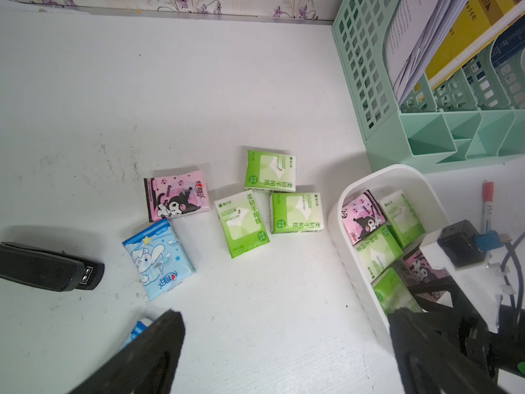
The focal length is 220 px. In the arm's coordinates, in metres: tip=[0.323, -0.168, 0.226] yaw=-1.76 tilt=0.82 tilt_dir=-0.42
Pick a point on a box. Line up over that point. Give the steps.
Box: at (295, 208)
Where the gripper would land: (251, 287)
Offset right in the image ≈ 0.056 m
Offset up in the image ≈ 0.097 m
Image right, in the arm's axes = (cos(yaw), sin(yaw)) = (cos(-1.76), sin(-1.76)) = (-0.188, -0.982)
Image up, in the arm's axes = (-sin(yaw), cos(yaw)) = (0.982, -0.188)
Move = offset right × image right + offset up × image up = 0.056 × (-0.188, -0.982) + 0.097 × (0.982, -0.188) = (0.085, -0.073) m
Goal = tip + move = (0.323, -0.168) + (0.085, -0.073) = (0.408, -0.241) m
Distance to move = √(0.085² + (-0.073)²) = 0.112 m
Lined up before moving (within 0.02 m)? 0.112 ≥ 0.02, so no
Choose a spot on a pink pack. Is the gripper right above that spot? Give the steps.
Pink pack: at (177, 195)
Where the gripper would land: (251, 287)
Offset right in the image ≈ -0.099 m
Offset up in the image ≈ 0.107 m
Image right, in the arm's axes = (cos(yaw), sin(yaw)) = (cos(-1.76), sin(-1.76)) = (-0.188, -0.982)
Image up, in the arm's axes = (-sin(yaw), cos(yaw)) = (0.982, -0.188)
Move = offset right × image right + offset up × image up = -0.099 × (-0.188, -0.982) + 0.107 × (0.982, -0.188) = (0.124, 0.077) m
Goal = tip + move = (0.323, -0.168) + (0.124, 0.077) = (0.447, -0.091) m
Distance to move = √(0.124² + 0.077²) = 0.146 m
Lined up (within 0.02 m)? 0.146 ≥ 0.02, so no
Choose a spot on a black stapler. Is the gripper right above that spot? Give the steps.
Black stapler: at (37, 267)
Where the gripper would land: (251, 287)
Offset right in the image ≈ -0.216 m
Offset up in the image ≈ 0.024 m
Image right, in the arm's axes = (cos(yaw), sin(yaw)) = (cos(-1.76), sin(-1.76)) = (-0.188, -0.982)
Image up, in the arm's axes = (-sin(yaw), cos(yaw)) = (0.982, -0.188)
Move = offset right × image right + offset up × image up = -0.216 × (-0.188, -0.982) + 0.024 × (0.982, -0.188) = (0.064, 0.208) m
Goal = tip + move = (0.323, -0.168) + (0.064, 0.208) = (0.387, 0.040) m
Distance to move = √(0.064² + 0.208²) = 0.218 m
Lined up (within 0.02 m)? 0.218 ≥ 0.02, so no
